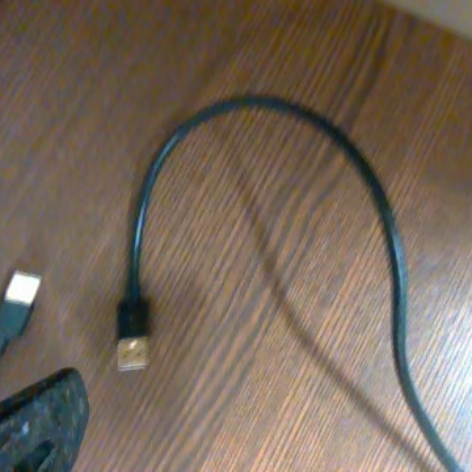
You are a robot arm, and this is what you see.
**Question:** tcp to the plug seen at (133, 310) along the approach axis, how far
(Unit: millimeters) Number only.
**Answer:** 105

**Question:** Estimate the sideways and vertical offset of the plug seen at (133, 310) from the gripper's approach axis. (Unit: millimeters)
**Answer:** 81 left / 51 down

